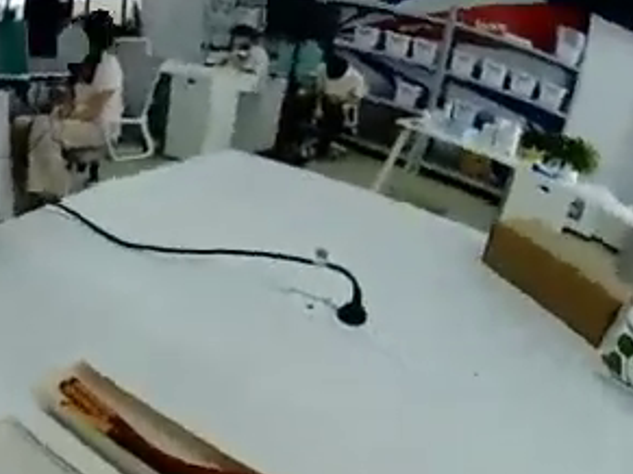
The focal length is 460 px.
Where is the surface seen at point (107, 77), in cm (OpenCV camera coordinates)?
(-106.4, -91.7, 221.8)

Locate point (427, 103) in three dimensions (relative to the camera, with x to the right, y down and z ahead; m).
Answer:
(1.431, -1.691, 5.515)

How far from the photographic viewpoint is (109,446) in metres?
0.29

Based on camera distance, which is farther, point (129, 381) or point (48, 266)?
point (48, 266)

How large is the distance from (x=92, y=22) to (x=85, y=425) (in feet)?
8.01

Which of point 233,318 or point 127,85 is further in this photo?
point 127,85

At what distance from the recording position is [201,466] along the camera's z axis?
30.0cm

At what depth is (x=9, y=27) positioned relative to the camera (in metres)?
1.43

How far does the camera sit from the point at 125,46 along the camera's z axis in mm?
2673

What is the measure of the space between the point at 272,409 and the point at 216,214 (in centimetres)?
45.4

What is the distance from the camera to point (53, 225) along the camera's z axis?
2.041ft

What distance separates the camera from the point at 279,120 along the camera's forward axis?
461.7 cm

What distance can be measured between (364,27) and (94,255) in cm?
601.4

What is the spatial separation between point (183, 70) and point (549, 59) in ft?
13.66

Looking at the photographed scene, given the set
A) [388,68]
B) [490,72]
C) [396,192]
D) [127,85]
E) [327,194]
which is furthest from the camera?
[388,68]

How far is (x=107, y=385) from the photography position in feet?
1.10

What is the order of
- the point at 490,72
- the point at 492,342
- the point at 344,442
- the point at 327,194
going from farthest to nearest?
the point at 490,72 → the point at 327,194 → the point at 492,342 → the point at 344,442

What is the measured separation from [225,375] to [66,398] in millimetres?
152

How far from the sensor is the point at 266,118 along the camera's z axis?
4578mm

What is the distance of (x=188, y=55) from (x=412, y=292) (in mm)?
6277

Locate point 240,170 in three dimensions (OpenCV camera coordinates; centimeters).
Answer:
(-17.2, -15.7, 105.9)

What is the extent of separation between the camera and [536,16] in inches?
190.90

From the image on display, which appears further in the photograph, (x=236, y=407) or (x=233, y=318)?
(x=233, y=318)
